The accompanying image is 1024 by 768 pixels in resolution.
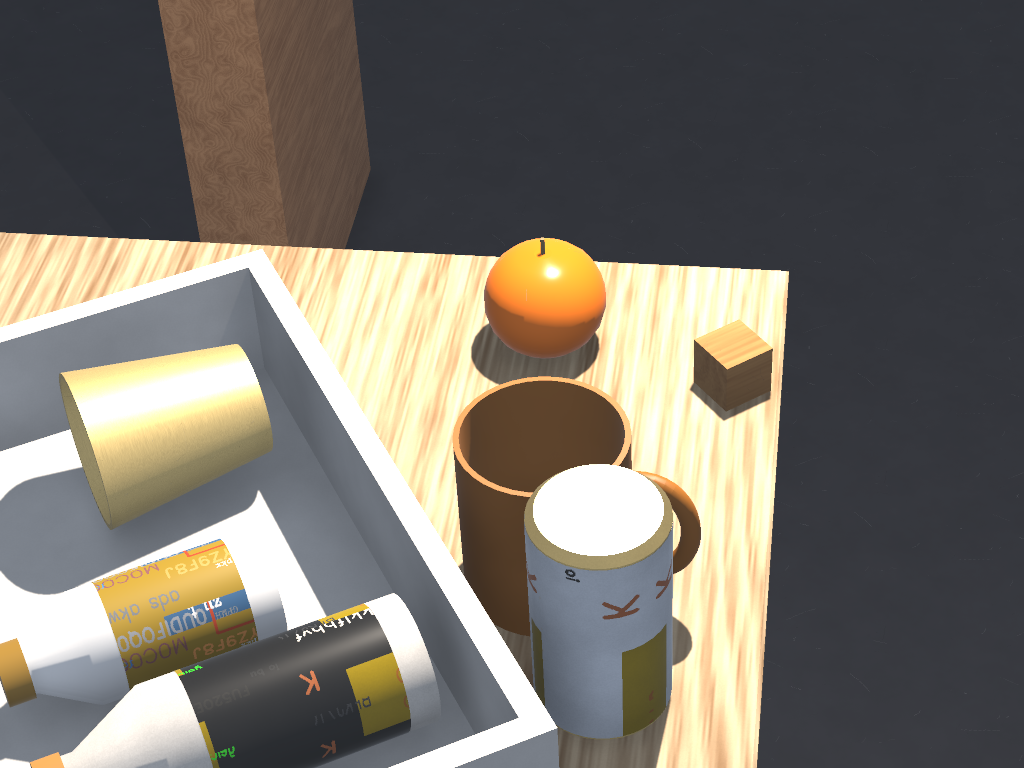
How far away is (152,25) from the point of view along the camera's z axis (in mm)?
3165

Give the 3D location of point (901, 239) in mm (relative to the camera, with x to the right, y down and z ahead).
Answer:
(493, -183, 2689)

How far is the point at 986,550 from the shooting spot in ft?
7.452

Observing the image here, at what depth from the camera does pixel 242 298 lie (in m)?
1.170

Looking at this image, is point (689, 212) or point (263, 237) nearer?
point (263, 237)

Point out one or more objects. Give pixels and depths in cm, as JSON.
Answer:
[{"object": "bottle", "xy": [146, 623], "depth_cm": 99.2}, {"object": "cup", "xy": [164, 426], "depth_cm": 107.1}]

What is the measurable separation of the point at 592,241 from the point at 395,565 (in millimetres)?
1699

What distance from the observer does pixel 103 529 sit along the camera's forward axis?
3.650 feet

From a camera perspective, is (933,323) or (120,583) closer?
(120,583)

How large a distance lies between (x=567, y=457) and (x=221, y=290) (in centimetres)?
22.4

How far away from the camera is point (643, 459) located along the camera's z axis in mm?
1139

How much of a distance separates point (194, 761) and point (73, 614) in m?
0.105

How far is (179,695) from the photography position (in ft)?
3.084

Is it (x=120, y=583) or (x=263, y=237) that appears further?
(x=263, y=237)

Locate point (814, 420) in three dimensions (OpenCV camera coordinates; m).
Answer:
(0.348, 0.042, 2.439)

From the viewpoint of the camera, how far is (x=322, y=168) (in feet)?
8.427

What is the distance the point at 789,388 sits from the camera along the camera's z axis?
248.3 cm

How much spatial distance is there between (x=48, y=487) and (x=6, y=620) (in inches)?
3.80
